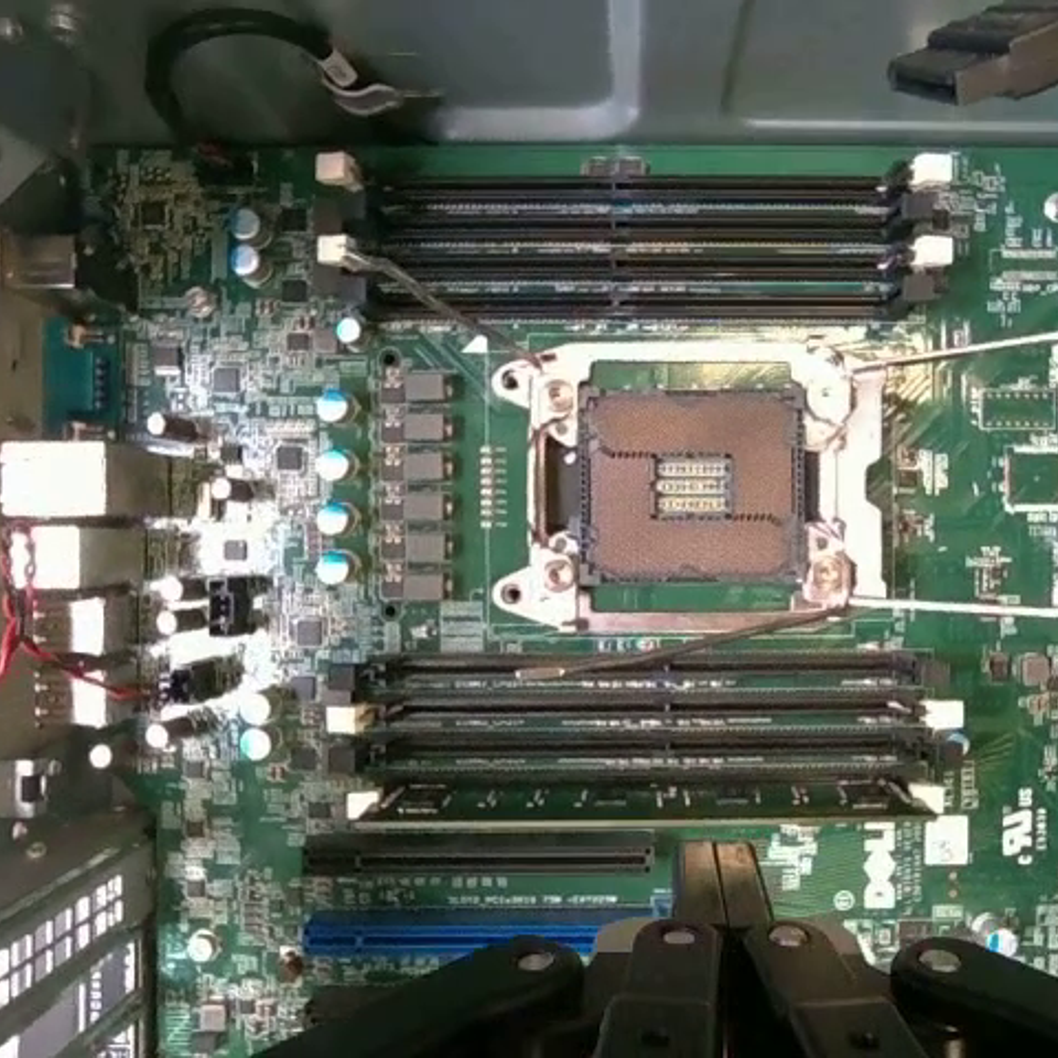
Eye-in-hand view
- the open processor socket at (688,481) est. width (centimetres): 8.7
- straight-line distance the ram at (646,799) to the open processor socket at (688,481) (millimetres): 83
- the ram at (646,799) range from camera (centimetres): 22.4
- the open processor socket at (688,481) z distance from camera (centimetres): 23.0
